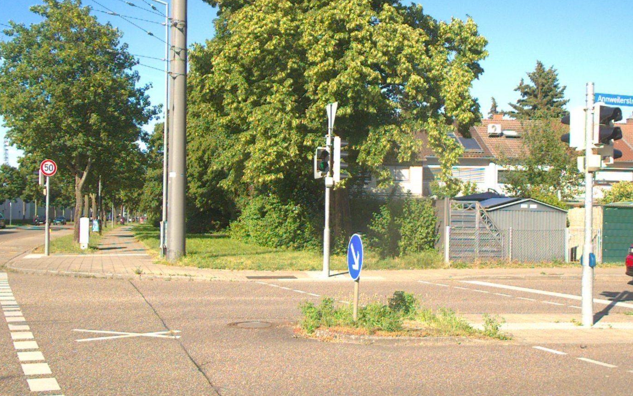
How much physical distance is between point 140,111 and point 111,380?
3237cm

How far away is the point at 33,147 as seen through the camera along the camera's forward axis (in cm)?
4130

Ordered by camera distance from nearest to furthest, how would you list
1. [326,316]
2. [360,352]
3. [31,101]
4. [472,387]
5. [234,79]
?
[472,387] → [360,352] → [326,316] → [234,79] → [31,101]

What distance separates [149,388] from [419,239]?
16.2 metres

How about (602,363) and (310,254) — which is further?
(310,254)

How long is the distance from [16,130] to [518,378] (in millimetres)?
33918

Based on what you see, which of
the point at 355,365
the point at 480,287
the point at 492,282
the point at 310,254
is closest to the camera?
the point at 355,365

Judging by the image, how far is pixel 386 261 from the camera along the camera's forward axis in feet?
69.9

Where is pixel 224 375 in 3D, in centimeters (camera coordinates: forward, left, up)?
(713, 89, -164)

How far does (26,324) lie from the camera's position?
9964 mm

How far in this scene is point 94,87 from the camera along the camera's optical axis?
35.7m

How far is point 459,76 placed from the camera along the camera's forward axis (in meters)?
22.1

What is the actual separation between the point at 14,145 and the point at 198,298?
31.0m

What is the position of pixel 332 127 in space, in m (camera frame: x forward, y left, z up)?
(21.86, -0.46, 1.96)

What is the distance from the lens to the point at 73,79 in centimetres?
3671

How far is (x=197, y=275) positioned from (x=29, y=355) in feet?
33.7

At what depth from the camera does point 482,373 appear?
24.3ft

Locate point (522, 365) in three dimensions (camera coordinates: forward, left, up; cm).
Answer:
(789, -220, -171)

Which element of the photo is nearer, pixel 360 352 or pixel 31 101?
pixel 360 352

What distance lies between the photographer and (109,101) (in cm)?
3695

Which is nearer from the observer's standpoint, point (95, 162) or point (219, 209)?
point (95, 162)

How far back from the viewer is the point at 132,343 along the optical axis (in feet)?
29.1

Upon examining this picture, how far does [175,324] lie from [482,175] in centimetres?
3952
